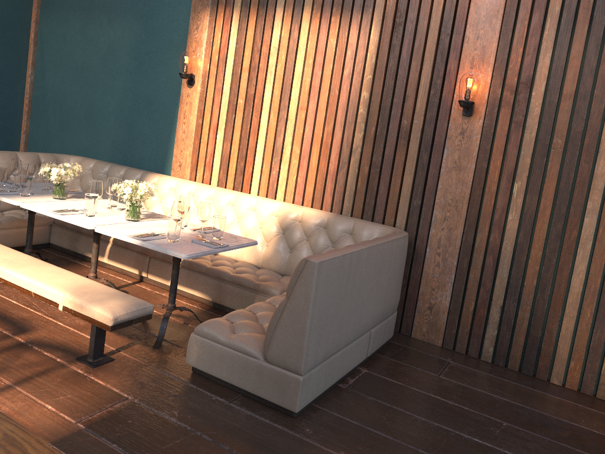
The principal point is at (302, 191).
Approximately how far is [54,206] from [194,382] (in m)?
1.82

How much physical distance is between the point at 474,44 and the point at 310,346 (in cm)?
258

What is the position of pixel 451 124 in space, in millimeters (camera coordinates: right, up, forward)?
(1144, 516, 4007)

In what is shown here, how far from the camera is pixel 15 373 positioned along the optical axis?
2.78 metres

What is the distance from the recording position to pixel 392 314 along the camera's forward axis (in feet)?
12.8

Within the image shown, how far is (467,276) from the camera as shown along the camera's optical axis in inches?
157

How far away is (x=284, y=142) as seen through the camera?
4765 millimetres

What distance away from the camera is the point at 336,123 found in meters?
4.47

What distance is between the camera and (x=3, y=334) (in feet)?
10.5

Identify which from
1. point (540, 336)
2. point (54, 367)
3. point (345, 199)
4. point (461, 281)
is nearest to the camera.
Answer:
point (54, 367)

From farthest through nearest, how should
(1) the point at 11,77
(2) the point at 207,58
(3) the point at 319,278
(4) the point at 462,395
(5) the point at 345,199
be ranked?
(1) the point at 11,77, (2) the point at 207,58, (5) the point at 345,199, (4) the point at 462,395, (3) the point at 319,278

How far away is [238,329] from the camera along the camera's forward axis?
306 centimetres

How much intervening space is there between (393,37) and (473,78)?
796mm

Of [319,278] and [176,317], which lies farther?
[176,317]

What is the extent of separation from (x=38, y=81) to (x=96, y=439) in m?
5.42

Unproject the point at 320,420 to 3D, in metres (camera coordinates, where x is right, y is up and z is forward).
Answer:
(0.10, -1.21, 2.77)

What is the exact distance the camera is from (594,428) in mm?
3130

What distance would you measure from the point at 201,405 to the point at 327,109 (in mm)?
2676

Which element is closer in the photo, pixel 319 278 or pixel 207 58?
pixel 319 278

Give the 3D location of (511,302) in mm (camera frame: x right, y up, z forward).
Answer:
(1528, -807, 3815)

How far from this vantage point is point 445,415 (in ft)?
9.90

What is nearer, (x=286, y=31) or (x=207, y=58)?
(x=286, y=31)

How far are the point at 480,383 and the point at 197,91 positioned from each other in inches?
143
